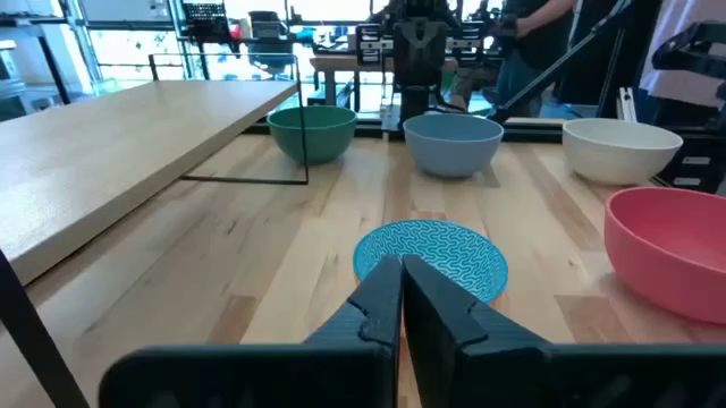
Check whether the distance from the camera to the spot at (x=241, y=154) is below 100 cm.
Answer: yes
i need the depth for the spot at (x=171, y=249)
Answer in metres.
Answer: 0.409 m
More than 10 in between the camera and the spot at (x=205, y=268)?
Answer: yes
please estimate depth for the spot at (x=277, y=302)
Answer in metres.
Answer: 0.336 m
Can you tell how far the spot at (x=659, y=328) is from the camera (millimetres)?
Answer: 305 mm
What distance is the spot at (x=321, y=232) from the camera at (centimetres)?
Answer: 43.9 cm
